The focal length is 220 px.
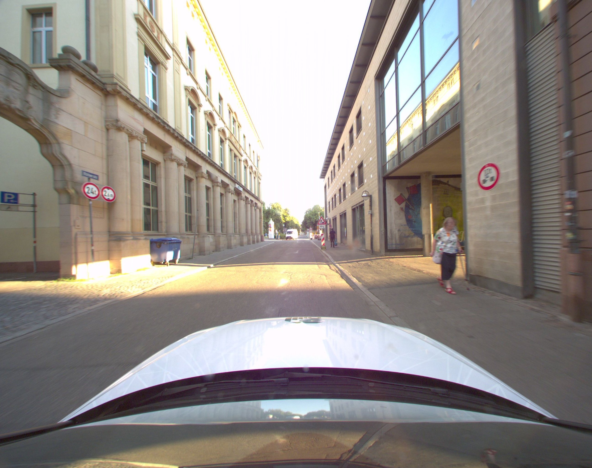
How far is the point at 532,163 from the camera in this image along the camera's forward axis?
13.5 ft

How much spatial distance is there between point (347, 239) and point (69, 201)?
1774cm

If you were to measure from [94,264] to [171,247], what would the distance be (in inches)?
128

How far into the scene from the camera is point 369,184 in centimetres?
1331

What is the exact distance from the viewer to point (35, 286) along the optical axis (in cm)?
669

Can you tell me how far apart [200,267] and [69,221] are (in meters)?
4.98

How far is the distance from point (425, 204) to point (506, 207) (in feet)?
23.1

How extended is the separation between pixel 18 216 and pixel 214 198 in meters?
11.2

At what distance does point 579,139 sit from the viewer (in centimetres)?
324

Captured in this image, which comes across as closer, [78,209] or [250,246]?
[78,209]

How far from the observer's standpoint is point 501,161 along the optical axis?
4.52m

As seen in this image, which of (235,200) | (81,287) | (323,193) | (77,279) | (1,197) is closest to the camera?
(81,287)

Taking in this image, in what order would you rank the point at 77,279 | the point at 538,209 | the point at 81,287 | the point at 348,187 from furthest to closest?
the point at 348,187 > the point at 77,279 > the point at 81,287 > the point at 538,209

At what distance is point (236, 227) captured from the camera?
2599 centimetres

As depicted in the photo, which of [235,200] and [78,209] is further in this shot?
[235,200]

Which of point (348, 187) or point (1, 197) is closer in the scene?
point (1, 197)

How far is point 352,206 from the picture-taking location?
18.2m

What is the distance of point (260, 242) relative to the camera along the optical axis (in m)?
36.2

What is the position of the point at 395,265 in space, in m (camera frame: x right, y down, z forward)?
(3.85, 1.30, 8.90)

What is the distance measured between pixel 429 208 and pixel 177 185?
45.6 feet

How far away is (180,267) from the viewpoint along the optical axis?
10649mm

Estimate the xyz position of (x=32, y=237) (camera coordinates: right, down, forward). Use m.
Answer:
(-10.53, 0.19, 8.71)

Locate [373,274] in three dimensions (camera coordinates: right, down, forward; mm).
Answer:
(2548, 1420, 7635)
